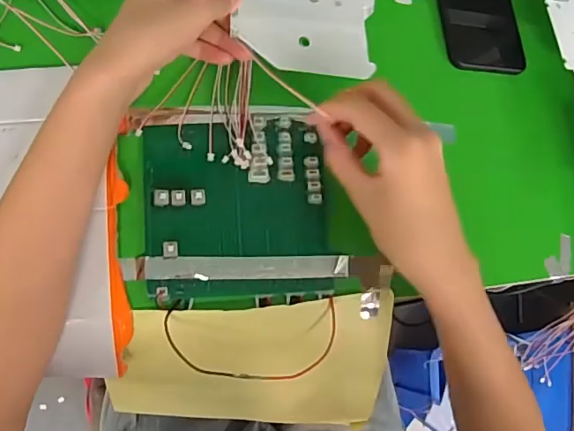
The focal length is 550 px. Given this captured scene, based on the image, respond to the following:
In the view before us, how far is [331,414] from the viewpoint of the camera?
395 mm

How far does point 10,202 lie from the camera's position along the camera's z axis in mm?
255

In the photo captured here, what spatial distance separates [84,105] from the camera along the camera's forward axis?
0.26 meters

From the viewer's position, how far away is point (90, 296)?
1.034 ft

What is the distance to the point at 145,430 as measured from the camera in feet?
1.50

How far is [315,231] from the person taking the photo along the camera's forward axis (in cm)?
35.7

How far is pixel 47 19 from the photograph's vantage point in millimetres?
332

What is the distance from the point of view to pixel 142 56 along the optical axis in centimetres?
28.3

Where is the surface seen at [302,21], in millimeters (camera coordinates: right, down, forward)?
(12, -134, 362)

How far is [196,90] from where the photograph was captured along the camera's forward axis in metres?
0.35
